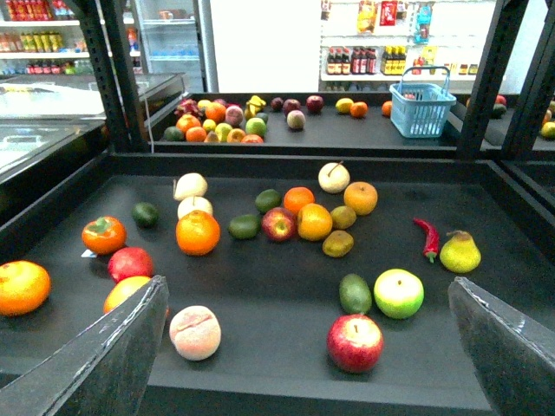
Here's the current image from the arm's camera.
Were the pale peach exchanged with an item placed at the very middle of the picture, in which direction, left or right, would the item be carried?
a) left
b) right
a) left
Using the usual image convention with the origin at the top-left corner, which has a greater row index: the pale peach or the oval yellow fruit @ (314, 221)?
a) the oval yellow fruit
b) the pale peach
b) the pale peach
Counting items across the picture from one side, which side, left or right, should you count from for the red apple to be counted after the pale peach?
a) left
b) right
a) left
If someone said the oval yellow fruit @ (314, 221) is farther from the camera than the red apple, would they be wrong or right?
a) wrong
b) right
b) right
